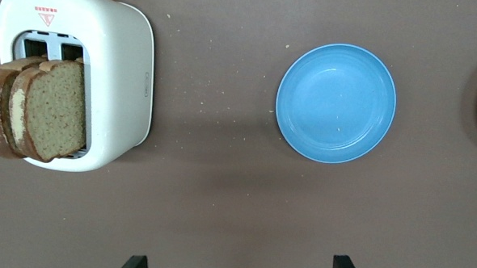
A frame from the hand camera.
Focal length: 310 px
The vertical direction in the picture that takes the bread slice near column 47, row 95 to the toaster is up.
In the image, the blue plate near column 336, row 94 is, relative to the toaster, on the right.
In the photo, the bread slice appears, relative to the blue plate near column 336, row 94, more to the left.
In this shot, the vertical image direction of the toaster with respect to the blue plate near column 336, row 94 is up.
toward the blue plate near column 336, row 94, the camera-relative depth direction for the bread slice: farther
the toaster is the destination; in depth from the camera, the blue plate near column 336, row 94 goes closer
